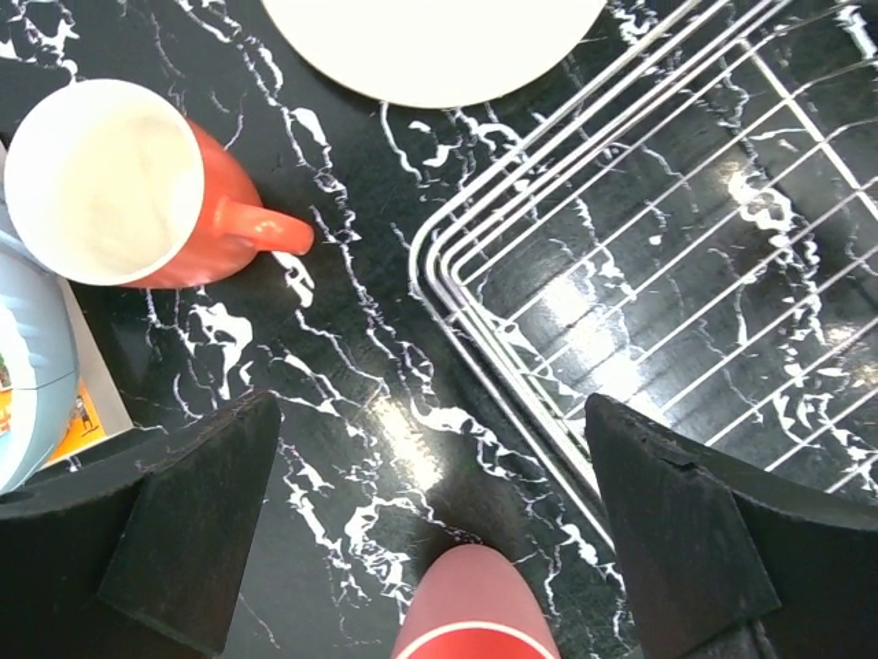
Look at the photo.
Q1. Point to a rack, then give the depth in cm. Answer in JSON.
A1. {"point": [659, 247], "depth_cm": 30.4}

Q2. Point to an orange-red mug. Answer in JSON.
A2. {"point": [124, 186]}

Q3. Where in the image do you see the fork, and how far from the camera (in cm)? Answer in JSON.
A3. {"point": null, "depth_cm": null}

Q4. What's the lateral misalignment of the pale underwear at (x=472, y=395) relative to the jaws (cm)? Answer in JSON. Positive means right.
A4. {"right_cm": null}

